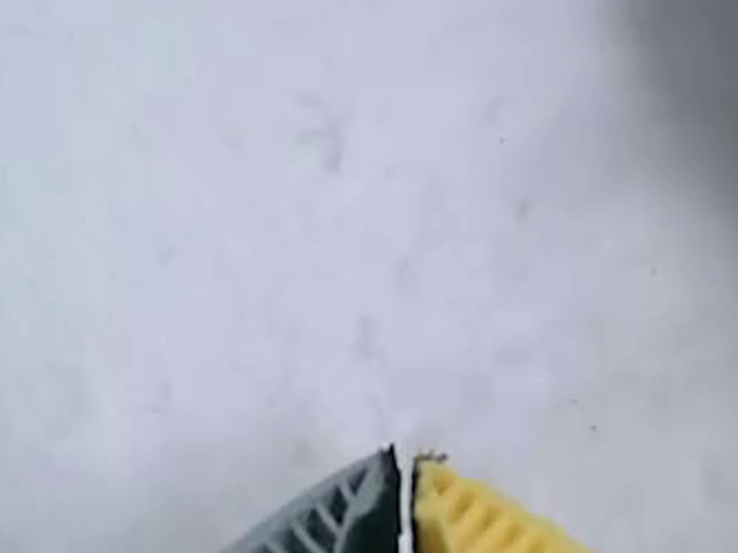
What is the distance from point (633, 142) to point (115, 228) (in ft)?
0.395

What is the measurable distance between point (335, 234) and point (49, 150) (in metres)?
0.081

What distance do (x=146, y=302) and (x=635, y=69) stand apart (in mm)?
124

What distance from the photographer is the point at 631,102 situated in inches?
8.90

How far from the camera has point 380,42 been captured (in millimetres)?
253

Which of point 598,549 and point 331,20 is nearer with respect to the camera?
point 598,549

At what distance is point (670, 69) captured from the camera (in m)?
0.229

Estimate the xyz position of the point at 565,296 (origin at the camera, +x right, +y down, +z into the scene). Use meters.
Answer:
(0.041, 0.004, 0.203)

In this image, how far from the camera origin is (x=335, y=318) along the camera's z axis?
0.695 feet

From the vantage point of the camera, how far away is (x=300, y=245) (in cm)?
22.4

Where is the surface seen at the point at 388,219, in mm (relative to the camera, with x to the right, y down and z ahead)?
(4, -13, 223)

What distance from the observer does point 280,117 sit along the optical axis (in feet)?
0.806

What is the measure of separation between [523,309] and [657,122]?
0.056m

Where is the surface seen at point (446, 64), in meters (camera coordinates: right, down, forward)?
(0.019, -0.052, 0.244)

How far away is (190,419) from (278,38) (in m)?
0.106

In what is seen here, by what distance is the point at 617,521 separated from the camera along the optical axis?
0.176m

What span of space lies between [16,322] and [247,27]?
0.313ft

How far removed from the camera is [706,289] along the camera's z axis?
197 millimetres

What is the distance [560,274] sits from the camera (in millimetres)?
206

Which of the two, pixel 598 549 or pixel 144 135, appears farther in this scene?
pixel 144 135
